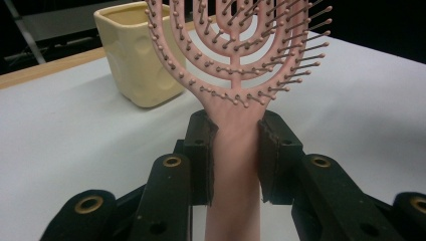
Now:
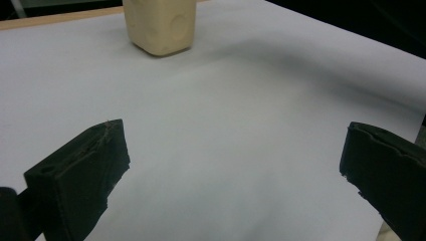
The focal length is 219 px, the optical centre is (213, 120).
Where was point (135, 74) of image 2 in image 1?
[121, 135]
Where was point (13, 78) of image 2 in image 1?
out of view
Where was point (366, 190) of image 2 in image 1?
on the gripper
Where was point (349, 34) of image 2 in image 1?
[360, 51]
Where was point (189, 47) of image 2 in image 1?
[182, 92]
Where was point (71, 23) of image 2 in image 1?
[62, 75]
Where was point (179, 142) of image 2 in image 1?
hidden
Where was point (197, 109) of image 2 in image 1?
hidden
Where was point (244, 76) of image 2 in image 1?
hidden
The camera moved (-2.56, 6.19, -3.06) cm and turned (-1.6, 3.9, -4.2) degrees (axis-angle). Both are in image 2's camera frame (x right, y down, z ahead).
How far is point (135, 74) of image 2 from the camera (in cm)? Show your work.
Same point in image 1: (121, 135)
Lens distortion: small
Without the rotation = (121, 135) rotated by (1.6, -3.9, 4.2) degrees = (102, 122)
Disparity in y = 122 - 74 = 48 px
Pixels from centre = 122 - 120 = 2 px
Depth = (focal length * move down - pixels from centre * move ahead) / disparity = (219 * 6.19 - 2 * (-3.06)) / 48 = (1355.61 - (-6.12)) / 48 = 1361.73 / 48 = 28.4 cm
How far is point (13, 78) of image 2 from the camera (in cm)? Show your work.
Same point in image 1: out of view, so can't triangulate
Depth by eye ~ 24.9 cm
